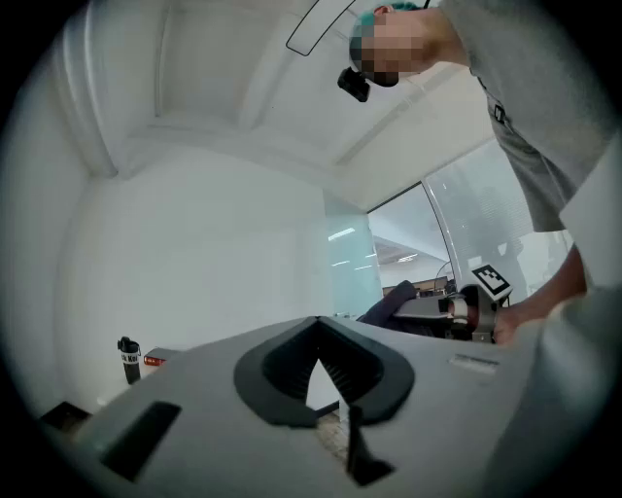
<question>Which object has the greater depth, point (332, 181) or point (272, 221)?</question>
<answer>Point (332, 181).</answer>
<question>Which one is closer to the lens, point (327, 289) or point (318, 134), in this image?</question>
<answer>Point (327, 289).</answer>
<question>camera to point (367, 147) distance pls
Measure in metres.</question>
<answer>2.12 metres.</answer>
